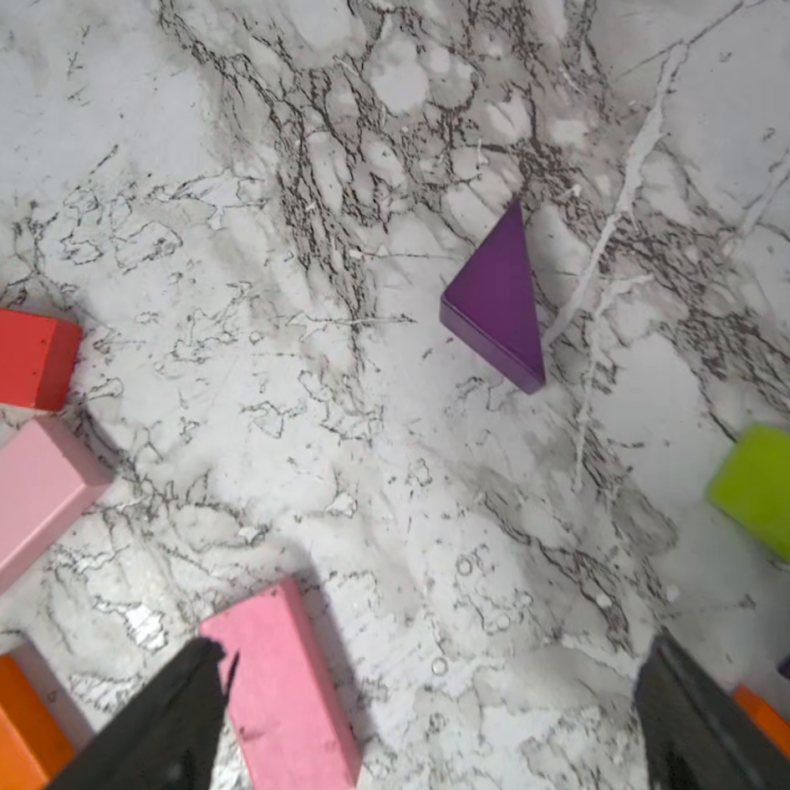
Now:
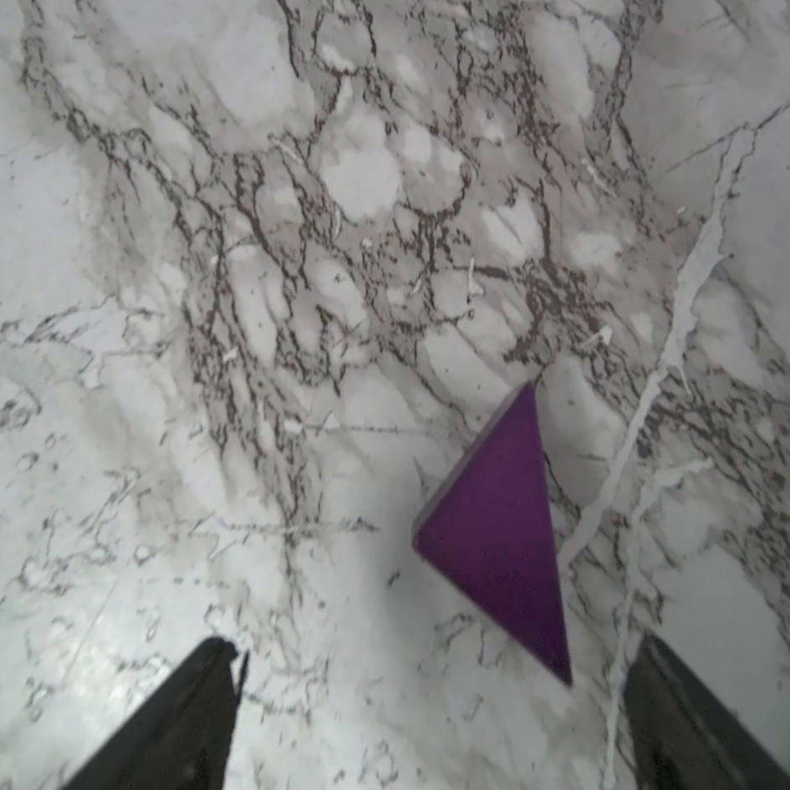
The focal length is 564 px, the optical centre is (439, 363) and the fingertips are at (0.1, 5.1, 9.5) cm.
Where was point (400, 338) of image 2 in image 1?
[429, 194]
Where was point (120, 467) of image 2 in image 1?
[238, 281]
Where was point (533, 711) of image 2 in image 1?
[525, 440]
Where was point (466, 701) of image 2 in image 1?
[478, 433]
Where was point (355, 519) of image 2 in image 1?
[400, 315]
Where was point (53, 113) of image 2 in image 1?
[182, 44]
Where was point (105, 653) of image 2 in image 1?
[232, 400]
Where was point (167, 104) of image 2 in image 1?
[261, 36]
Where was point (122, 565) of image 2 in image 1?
[241, 344]
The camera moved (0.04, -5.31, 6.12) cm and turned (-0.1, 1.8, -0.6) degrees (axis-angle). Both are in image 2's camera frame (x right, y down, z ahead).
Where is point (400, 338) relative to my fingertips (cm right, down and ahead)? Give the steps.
Match in image 1: (429, 194)
Lens distortion: small, but non-square pixels can throw off triangulation
Depth by eye ≈ 14.9 cm
Right of the camera = (x - centre x) * depth / focal length = (400 - 439) * 14.9 / 564 = -1.0 cm
Down from the camera = (y - centre y) * depth / focal length = (338 - 363) * 14.9 / 564 = -0.7 cm
From the fingertips = (right, down, depth) - fingertips = (-1.0, -0.7, 14.9) - (0.1, 5.1, 9.5) = (-1.1, -5.8, 5.4) cm
If I closed now, would that point be between the fingertips? no
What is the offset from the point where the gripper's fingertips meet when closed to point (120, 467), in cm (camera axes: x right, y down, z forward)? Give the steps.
Match in image 1: (238, 281)
Lens distortion: small, but non-square pixels can throw off triangulation
Depth by eye ≈ 14.2 cm
Right of the camera = (x - centre x) * depth / focal length = (120 - 439) * 14.2 / 564 = -8.0 cm
Down from the camera = (y - centre y) * depth / focal length = (467 - 363) * 14.2 / 564 = 2.6 cm
From the fingertips = (right, down, depth) - fingertips = (-8.0, 2.6, 14.2) - (0.1, 5.1, 9.5) = (-8.1, -2.5, 4.7) cm
If I closed now, would that point be between the fingertips? no
